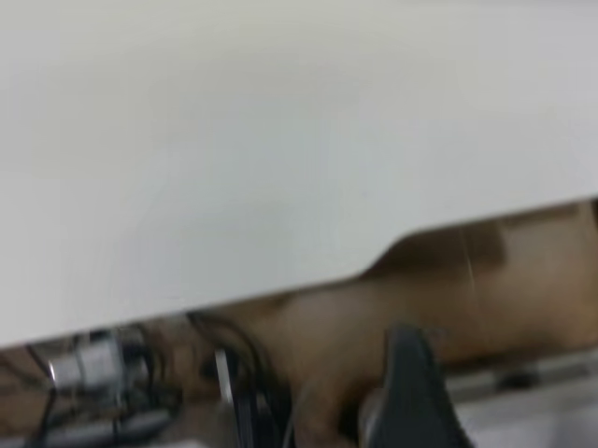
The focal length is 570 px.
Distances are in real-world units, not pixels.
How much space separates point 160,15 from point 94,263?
20.5 centimetres

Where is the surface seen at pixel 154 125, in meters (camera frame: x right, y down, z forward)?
(-0.120, -0.084, 0.456)

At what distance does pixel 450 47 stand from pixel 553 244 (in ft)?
3.470

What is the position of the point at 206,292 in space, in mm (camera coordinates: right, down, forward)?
(-76, 48, 444)

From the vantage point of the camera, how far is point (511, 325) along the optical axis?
4.484 feet

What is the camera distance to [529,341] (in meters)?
1.366

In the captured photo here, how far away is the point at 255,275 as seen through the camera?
1.463 ft

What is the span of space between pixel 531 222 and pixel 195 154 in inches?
44.82

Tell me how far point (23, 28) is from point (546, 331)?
4.178 ft

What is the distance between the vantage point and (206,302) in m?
0.444

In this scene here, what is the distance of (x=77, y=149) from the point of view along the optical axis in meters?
0.453

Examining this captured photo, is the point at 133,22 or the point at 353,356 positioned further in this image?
the point at 353,356

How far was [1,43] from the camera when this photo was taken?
0.460 meters

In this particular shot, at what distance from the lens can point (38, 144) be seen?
0.453 meters

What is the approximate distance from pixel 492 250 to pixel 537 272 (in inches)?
4.58

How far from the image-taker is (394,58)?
1.522 feet

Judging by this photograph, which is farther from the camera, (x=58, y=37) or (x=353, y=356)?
(x=353, y=356)

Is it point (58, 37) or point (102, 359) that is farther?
point (102, 359)

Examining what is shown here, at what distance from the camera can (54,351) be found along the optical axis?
4.240ft

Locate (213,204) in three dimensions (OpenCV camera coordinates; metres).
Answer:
(-0.072, -0.021, 0.451)

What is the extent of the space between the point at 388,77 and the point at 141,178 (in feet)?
0.698
